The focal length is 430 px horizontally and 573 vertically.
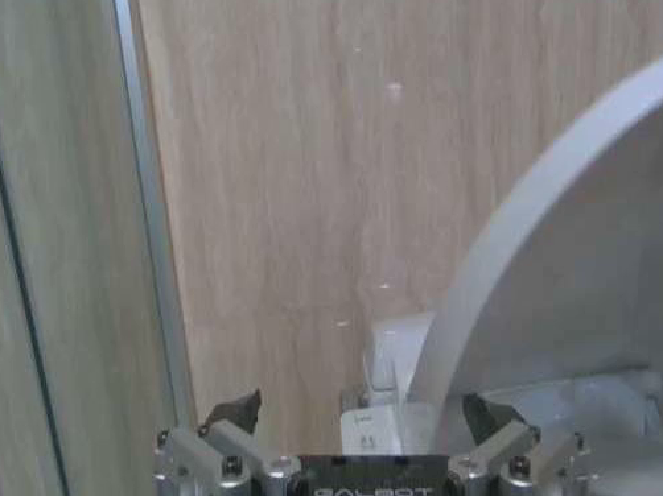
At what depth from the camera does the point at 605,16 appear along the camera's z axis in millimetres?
857

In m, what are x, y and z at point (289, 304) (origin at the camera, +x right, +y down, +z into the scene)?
(-0.090, 0.090, 0.917)

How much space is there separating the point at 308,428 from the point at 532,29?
78.2cm

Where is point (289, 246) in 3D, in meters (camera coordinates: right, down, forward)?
(-0.088, -0.002, 0.898)

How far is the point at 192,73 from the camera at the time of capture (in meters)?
0.84

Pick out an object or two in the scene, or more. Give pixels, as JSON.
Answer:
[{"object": "lid", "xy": [618, 268]}]

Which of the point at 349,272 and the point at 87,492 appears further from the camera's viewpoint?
the point at 349,272

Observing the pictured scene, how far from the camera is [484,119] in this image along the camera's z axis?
0.88 m

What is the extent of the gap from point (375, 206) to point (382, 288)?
13.4cm

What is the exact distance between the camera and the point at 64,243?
1.965 feet

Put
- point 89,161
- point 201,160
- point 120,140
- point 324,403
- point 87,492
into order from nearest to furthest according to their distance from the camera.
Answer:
point 87,492
point 89,161
point 120,140
point 201,160
point 324,403

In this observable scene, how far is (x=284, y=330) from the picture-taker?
36.39 inches

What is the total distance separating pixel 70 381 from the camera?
0.58 metres

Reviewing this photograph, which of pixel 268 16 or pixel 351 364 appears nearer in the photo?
pixel 268 16

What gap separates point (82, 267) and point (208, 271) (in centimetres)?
28.3

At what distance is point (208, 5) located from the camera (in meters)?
0.82

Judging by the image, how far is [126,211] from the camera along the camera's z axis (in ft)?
2.56

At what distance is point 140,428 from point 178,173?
37.1 centimetres
